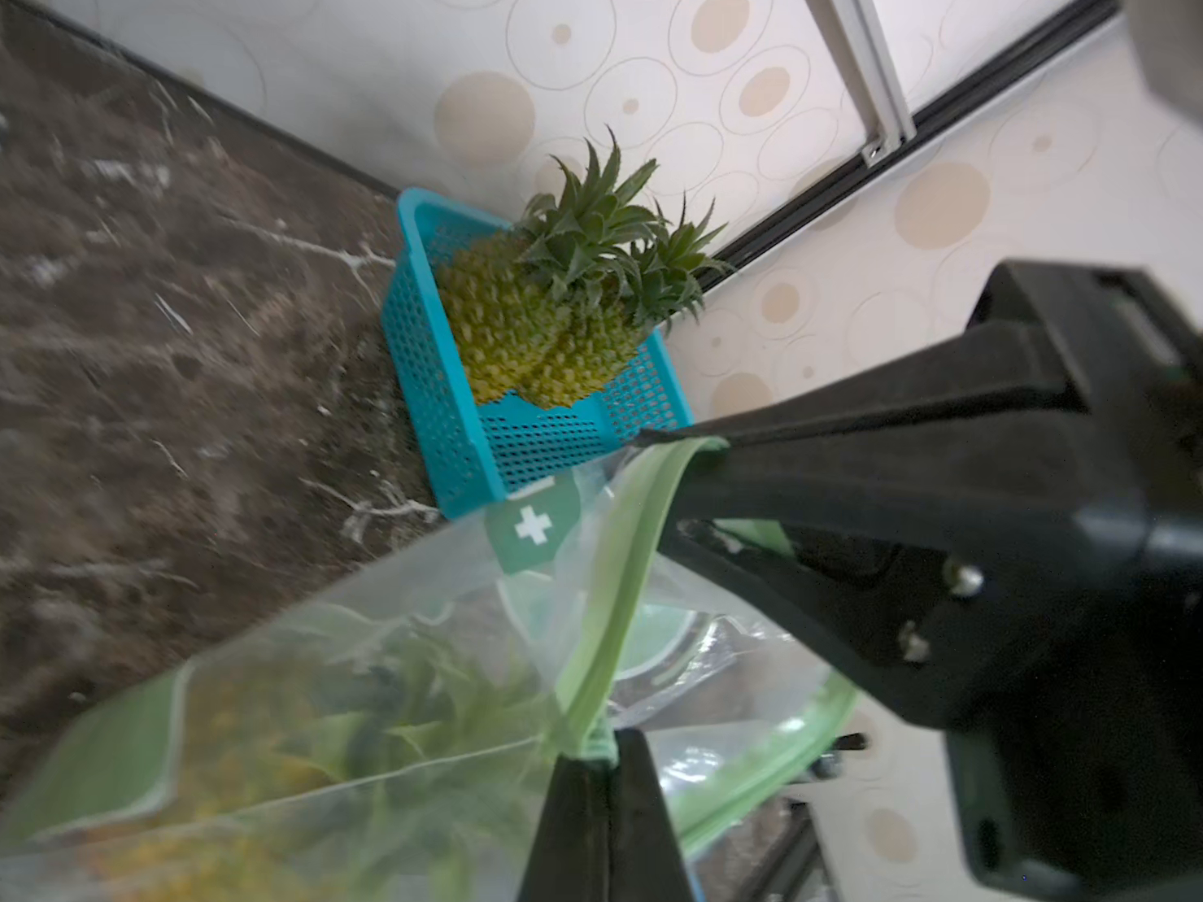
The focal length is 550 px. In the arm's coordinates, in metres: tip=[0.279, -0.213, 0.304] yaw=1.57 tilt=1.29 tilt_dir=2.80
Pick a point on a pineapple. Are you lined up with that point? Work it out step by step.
Pineapple: pixel (512, 280)
Spot straight below the gripper: (115, 850)
Offset right in the picture ~ 0.069 m
Offset up in the picture ~ 0.335 m
Picture right, in the arm's axes = (cos(yaw), sin(yaw)) = (cos(1.57), sin(1.57)) = (0.001, 1.000)
Picture up, in the arm's axes = (-sin(yaw), cos(yaw)) = (-1.000, 0.001)
Move = offset right * picture right + offset up * picture up = 0.069 * (0.001, 1.000) + 0.335 * (-1.000, 0.001) = (-0.335, 0.069) m
Target = tip + move = (0.279, -0.213) + (-0.335, 0.069) = (-0.056, -0.144) m
Distance to move = sqrt((-0.335)**2 + 0.069**2) = 0.342 m
Lined up (within 0.02 m)? 0.342 >= 0.02, so no
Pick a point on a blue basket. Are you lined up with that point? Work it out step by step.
Blue basket: pixel (469, 473)
Spot straight below the gripper: (115, 850)
Offset right in the picture ~ 0.103 m
Offset up in the picture ~ 0.216 m
Picture right, in the arm's axes = (cos(yaw), sin(yaw)) = (cos(1.57), sin(1.57)) = (0.001, 1.000)
Picture up, in the arm's axes = (-sin(yaw), cos(yaw)) = (-1.000, 0.001)
Move = offset right * picture right + offset up * picture up = 0.103 * (0.001, 1.000) + 0.216 * (-1.000, 0.001) = (-0.216, 0.103) m
Target = tip + move = (0.279, -0.213) + (-0.216, 0.103) = (0.063, -0.110) m
Distance to move = sqrt((-0.216)**2 + 0.103**2) = 0.239 m
Lined up (within 0.02 m)? 0.239 >= 0.02, so no
